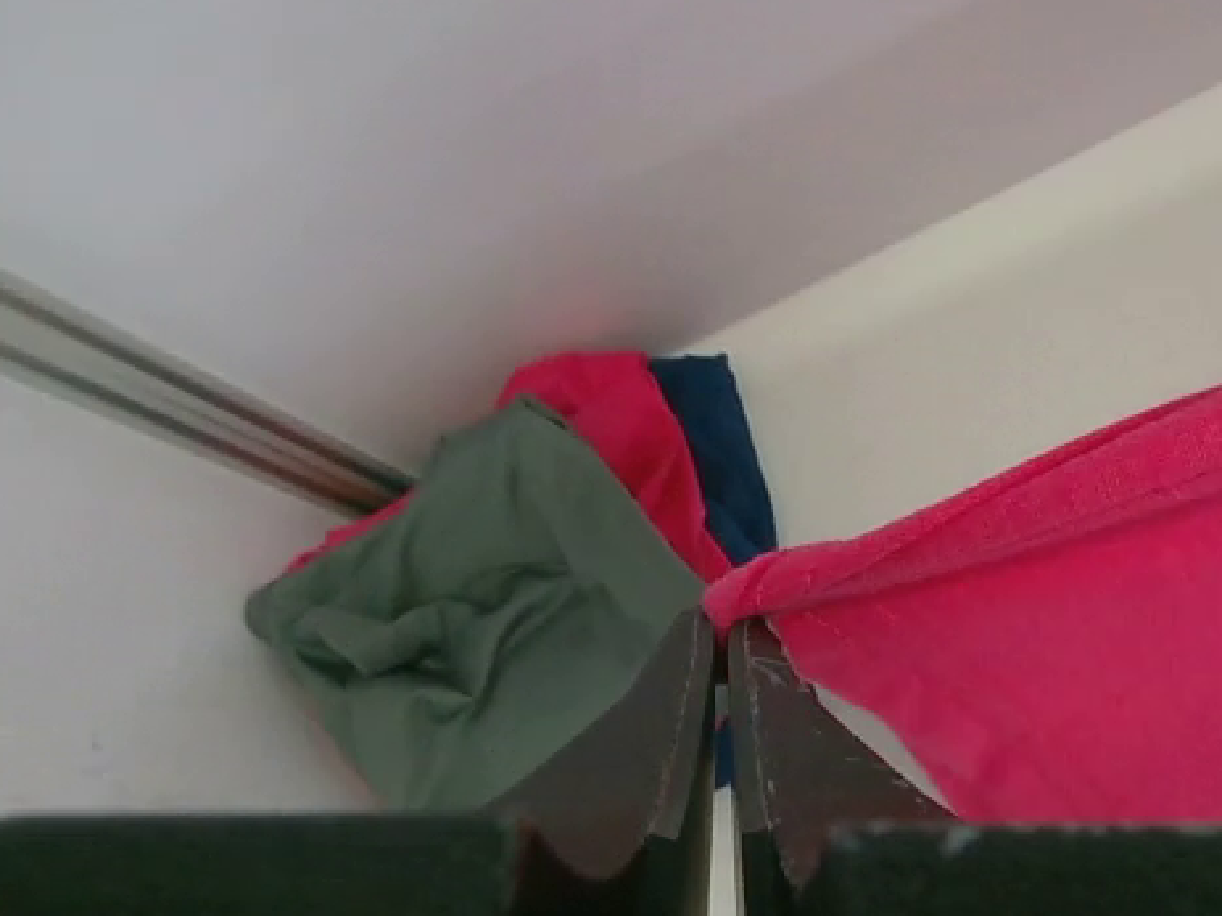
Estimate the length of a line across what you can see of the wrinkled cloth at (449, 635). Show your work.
Real size ≈ 18.3 cm
Opposite edges: (331, 733), (625, 493)
Size in pixels = √((625 − 331)² + (733 − 493)²) = 380 px
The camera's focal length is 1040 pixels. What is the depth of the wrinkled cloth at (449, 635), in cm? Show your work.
Distance from the camera = focal length × real size / size in pixels = 1040 × 18.3 / 380 = 50.1 cm
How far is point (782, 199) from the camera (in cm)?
54.0
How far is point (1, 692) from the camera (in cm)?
38.1
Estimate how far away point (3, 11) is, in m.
0.34
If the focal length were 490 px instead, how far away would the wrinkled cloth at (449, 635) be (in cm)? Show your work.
Distance from the camera = focal length × real size / size in pixels = 490 × 18.3 / 380 = 23.6 cm
